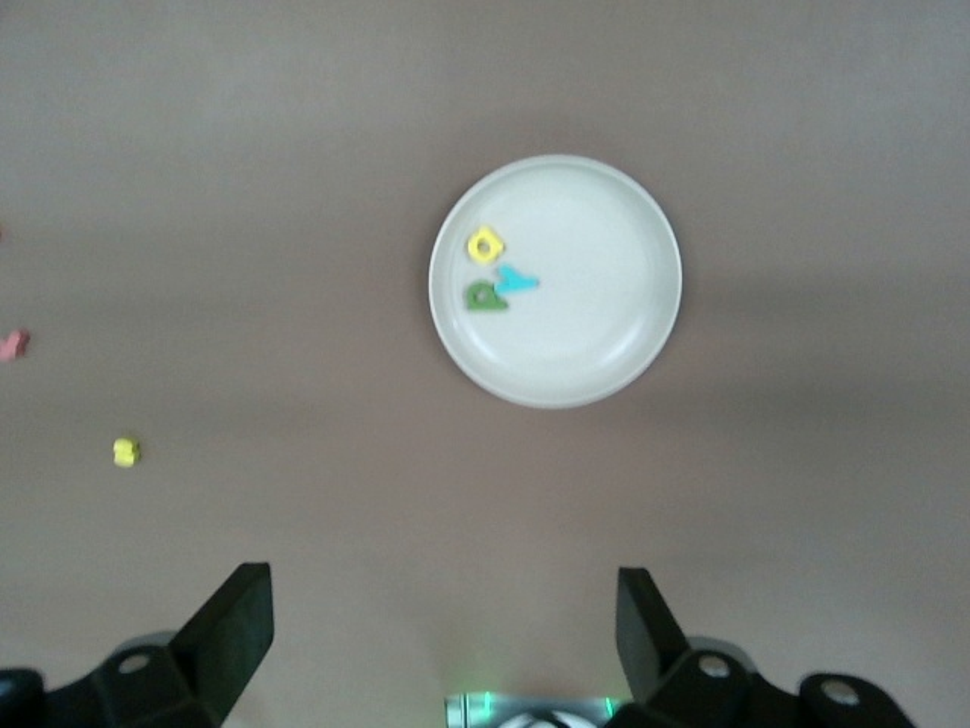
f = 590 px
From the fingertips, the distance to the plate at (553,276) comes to 35 cm.
